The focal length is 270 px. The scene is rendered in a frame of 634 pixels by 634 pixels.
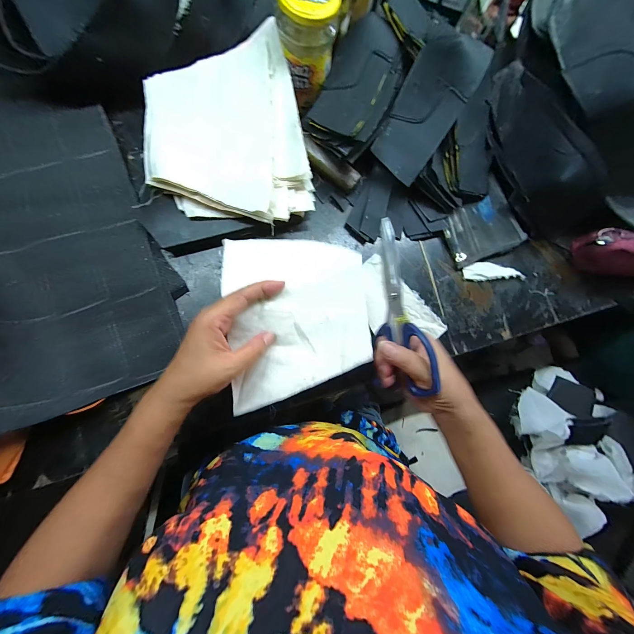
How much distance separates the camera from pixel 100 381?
32.8cm

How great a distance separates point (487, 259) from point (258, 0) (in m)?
0.491

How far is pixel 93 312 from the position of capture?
0.344m

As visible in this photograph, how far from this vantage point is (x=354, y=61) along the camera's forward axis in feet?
1.202

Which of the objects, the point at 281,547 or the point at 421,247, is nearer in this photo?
the point at 281,547

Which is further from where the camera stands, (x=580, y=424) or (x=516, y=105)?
(x=580, y=424)

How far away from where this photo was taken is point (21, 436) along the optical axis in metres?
0.313

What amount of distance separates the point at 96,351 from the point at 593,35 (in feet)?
2.350

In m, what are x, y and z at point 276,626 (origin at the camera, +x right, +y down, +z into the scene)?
(-0.023, 0.176, 0.152)

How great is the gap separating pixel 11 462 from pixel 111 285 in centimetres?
23.0

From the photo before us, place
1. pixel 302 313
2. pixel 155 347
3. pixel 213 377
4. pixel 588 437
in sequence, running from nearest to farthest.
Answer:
pixel 213 377 < pixel 302 313 < pixel 155 347 < pixel 588 437

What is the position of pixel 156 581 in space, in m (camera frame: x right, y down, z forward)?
(-0.104, 0.171, 0.174)

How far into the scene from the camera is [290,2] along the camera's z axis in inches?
11.89

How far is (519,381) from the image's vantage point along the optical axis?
0.651 metres

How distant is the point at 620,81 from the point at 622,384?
646 mm

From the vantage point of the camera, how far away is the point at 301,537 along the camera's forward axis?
195 millimetres

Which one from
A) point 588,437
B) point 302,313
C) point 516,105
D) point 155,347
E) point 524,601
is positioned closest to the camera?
point 524,601

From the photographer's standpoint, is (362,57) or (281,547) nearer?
(281,547)

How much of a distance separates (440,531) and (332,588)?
8.6 centimetres

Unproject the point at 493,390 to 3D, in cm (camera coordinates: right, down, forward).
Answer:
(41.6, 17.2, 63.1)

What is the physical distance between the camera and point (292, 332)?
300mm

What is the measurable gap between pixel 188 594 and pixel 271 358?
0.185 m

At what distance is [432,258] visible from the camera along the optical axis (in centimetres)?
42.1
